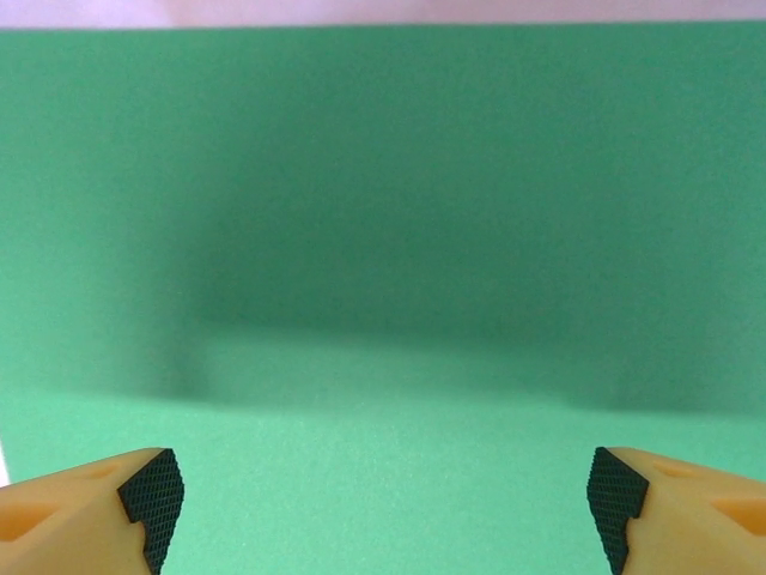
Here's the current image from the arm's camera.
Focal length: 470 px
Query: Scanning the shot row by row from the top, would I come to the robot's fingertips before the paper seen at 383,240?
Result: Nope
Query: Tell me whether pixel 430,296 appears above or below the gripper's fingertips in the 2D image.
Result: Above
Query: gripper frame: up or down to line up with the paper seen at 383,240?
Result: Up
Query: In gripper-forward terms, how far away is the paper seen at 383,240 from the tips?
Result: 2.7 cm
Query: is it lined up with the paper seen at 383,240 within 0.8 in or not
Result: Nope
